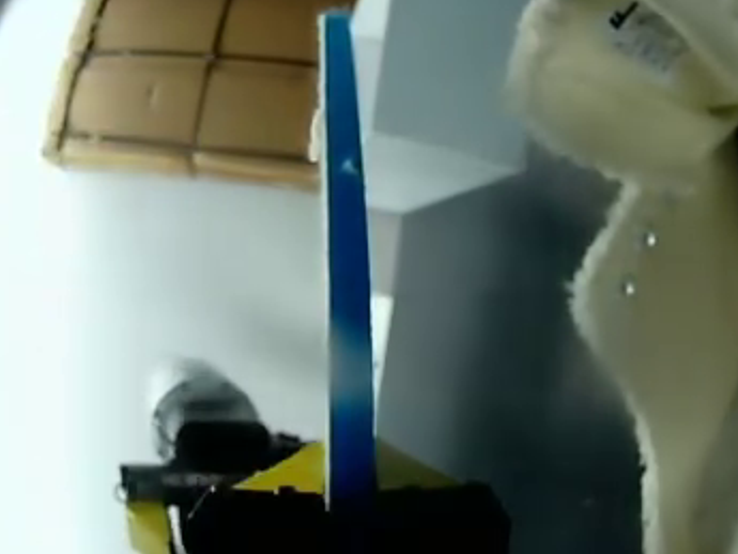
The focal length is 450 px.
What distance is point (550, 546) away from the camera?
25.2 cm

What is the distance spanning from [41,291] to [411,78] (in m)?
1.58

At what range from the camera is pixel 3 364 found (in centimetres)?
128.8

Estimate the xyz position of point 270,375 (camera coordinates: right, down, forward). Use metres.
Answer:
(-0.334, 0.335, 1.501)

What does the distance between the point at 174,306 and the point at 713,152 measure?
1.54 meters

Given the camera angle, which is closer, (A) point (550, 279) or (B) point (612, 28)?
(B) point (612, 28)

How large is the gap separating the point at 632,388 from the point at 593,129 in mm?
84

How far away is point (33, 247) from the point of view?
1.33m

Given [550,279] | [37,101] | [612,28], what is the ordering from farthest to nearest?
1. [37,101]
2. [550,279]
3. [612,28]

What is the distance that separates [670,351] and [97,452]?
176.4 cm

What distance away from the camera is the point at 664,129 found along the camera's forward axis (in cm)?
11.4

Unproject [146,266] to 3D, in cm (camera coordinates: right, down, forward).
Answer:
(-75.8, -3.9, 142.5)

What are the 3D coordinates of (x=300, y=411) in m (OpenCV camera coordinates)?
(-0.237, 0.469, 1.524)

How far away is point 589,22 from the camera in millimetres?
100

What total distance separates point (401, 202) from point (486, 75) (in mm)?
291

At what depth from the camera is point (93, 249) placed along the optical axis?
138.6cm

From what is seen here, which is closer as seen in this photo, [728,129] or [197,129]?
[728,129]

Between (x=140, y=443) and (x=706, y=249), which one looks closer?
(x=706, y=249)

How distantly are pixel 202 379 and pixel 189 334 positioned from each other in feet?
3.90

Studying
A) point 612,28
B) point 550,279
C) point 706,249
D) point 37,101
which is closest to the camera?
point 612,28

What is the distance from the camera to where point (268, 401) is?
1.50 metres

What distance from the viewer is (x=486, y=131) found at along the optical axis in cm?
36.4

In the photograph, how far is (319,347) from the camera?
1.54 metres
